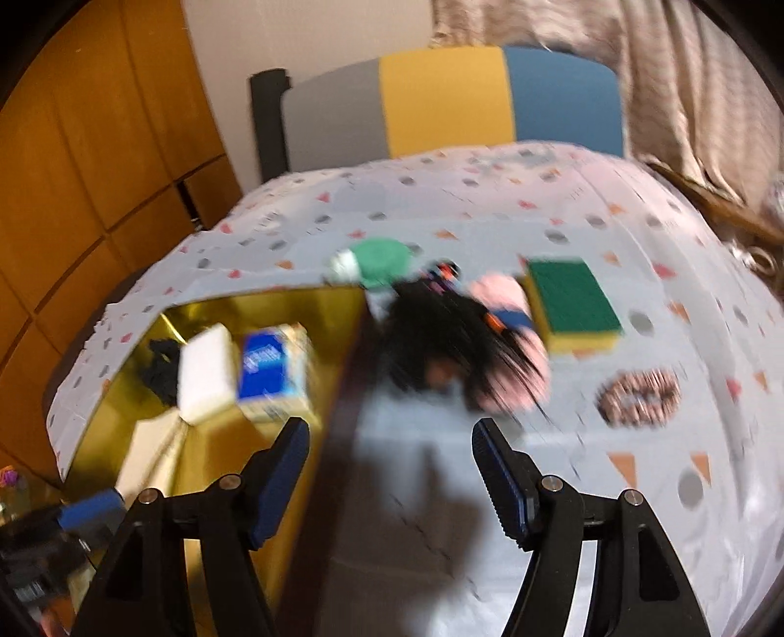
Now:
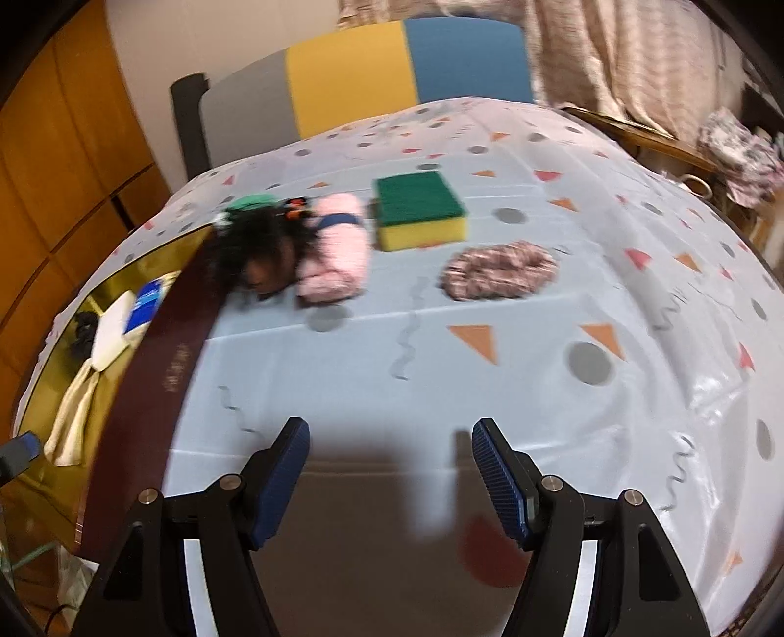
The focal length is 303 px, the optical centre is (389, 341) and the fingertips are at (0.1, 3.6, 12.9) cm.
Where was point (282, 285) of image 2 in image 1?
[451, 379]
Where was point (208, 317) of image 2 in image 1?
[358, 398]
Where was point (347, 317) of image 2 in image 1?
[523, 434]
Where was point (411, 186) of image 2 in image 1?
[570, 284]
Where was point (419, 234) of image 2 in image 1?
[577, 343]
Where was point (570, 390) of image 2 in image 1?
[677, 512]
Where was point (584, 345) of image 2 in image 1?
[690, 473]
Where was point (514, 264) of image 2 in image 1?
[655, 394]
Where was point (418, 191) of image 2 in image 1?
[578, 293]
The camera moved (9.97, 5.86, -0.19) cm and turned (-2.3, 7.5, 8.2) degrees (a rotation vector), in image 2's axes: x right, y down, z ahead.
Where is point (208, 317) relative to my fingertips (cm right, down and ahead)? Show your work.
Same point in image 1: (358, 398)
Lens distortion: too large to triangulate
Depth: about 20.1 cm
Right of the camera: about -13.9 cm
Down from the camera: about -1.8 cm
Offset = (right, down, depth) - fingertips = (-13.9, -1.8, 20.1) - (0.1, 3.6, 12.9) = (-14.0, -5.4, 7.2) cm
If I closed now, would that point be between the fingertips? no
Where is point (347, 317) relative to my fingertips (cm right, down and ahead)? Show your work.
Same point in image 1: (523, 434)
Lens distortion: too large to triangulate
Depth: about 19.5 cm
Right of the camera = (x - centre x) * depth / focal length = (347 - 389) * 19.5 / 303 = -2.7 cm
Down from the camera = (y - centre y) * depth / focal length = (317 - 341) * 19.5 / 303 = -1.5 cm
Offset = (right, down, depth) - fingertips = (-2.7, -1.5, 19.5) - (0.1, 3.6, 12.9) = (-2.8, -5.1, 6.6) cm
If I closed now, would that point be between the fingertips? no
